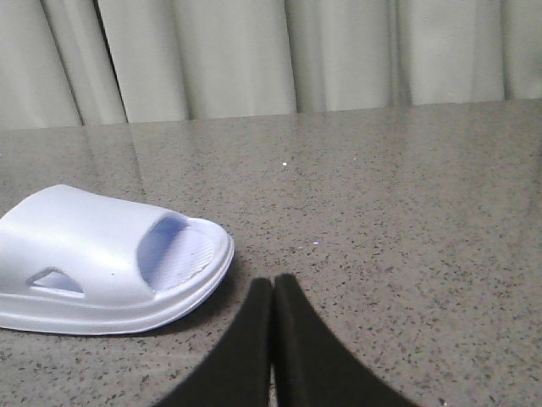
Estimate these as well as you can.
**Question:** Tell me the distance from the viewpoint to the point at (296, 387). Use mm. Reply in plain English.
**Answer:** The z-distance from the camera to the point at (296, 387) is 66 mm.

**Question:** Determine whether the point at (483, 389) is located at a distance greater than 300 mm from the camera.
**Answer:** no

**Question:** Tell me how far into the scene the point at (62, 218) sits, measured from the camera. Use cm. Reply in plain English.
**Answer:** Along the camera's viewing axis, the point at (62, 218) is 24.0 cm out.

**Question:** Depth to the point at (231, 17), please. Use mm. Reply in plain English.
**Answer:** The estimated depth of the point at (231, 17) from the camera is 583 mm.

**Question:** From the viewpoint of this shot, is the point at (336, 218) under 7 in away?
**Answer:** no

